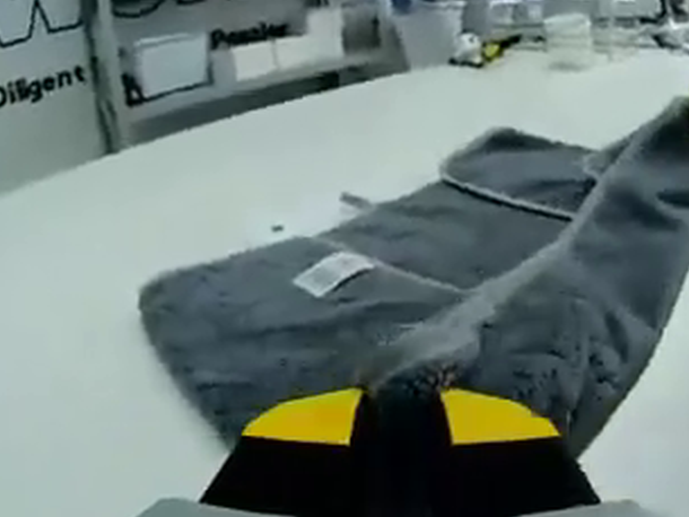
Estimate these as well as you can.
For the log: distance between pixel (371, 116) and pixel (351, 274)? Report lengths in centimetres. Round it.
52 centimetres
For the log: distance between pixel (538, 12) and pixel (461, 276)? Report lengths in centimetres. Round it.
397 centimetres
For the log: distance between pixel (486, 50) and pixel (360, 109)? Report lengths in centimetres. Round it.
54 centimetres
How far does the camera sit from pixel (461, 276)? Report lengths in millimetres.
296 millimetres
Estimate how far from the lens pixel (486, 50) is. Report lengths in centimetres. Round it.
114 centimetres
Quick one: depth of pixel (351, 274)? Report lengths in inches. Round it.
12 inches
